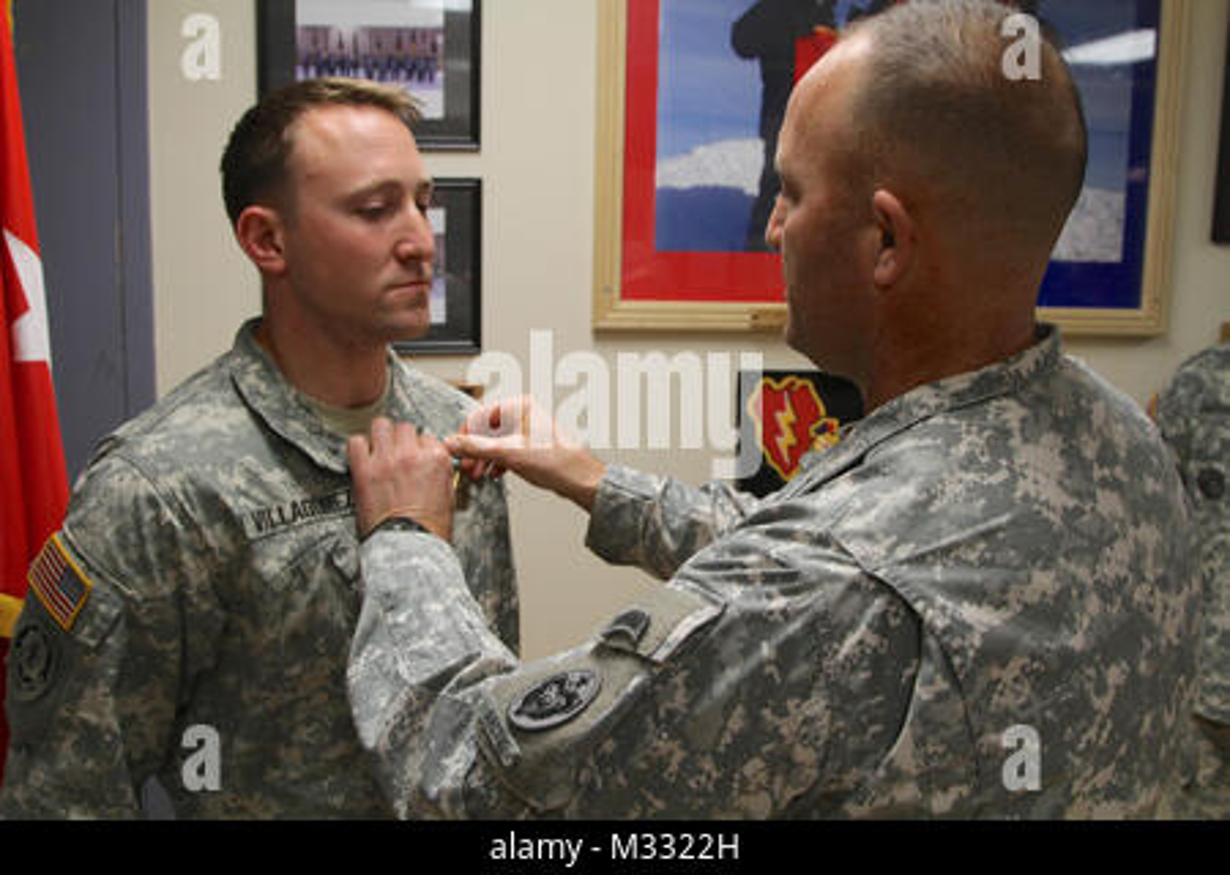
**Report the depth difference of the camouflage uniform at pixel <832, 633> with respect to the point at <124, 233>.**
My estimate is -0.71 meters.

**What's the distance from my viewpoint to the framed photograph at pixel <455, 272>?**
1.94 meters, roughly.

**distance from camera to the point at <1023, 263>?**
It's 1.09 meters away.

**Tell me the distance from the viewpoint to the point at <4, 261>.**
That's 1.51 meters.

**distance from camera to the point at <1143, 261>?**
Roughly 2.12 meters from the viewpoint.

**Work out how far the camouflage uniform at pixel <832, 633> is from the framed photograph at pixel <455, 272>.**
That's roughly 1.02 meters.

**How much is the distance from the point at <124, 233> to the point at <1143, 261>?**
Close to 1.25 meters.

